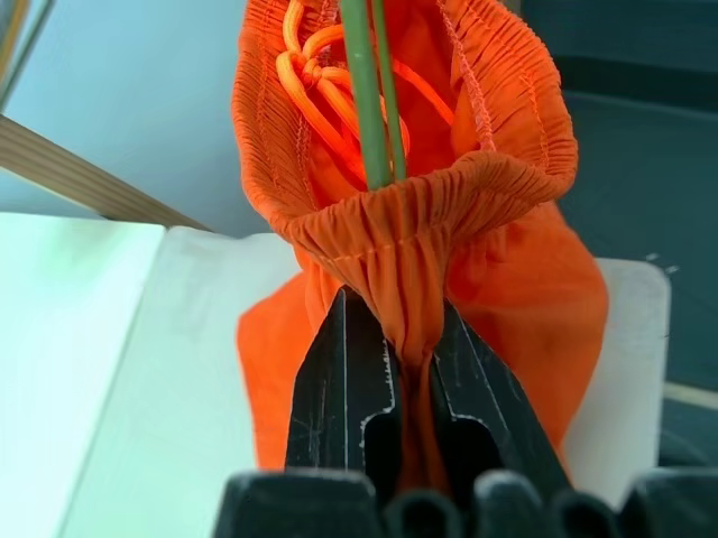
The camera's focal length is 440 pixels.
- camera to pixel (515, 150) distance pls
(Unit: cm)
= 10.2
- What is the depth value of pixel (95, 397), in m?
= 0.427
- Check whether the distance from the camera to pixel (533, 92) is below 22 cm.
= yes
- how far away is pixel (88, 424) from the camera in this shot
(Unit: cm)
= 41.8
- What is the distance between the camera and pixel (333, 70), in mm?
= 117
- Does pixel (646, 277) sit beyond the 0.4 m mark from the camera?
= no
